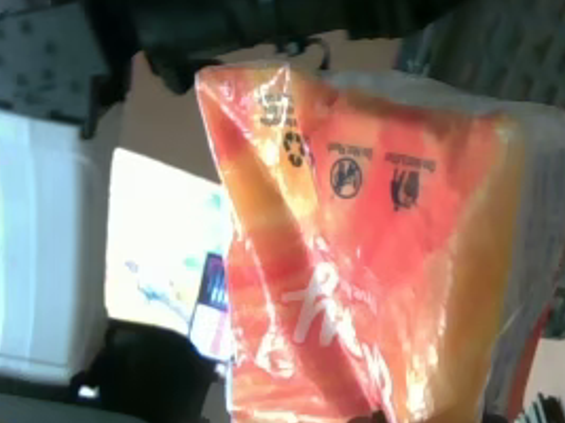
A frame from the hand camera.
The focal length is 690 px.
Is the point at <466, 216> farther from the camera than the point at <436, 28>? (yes/no) No
is the camera less than 100 mm away from the point at <354, 259>
(yes/no) Yes
What's the z-distance of the point at <204, 13> from the camera? 341 mm
Report the point-to-point distance between the point at <354, 259> and the point at <11, 113>. 345 mm
Is the point at <83, 70> nearer than 800 mm to the camera or not? (yes/no) Yes
Work out how far the point at <436, 28> is from the point at <466, 216>. 475 mm
Range to the point at <11, 113>? 386 mm
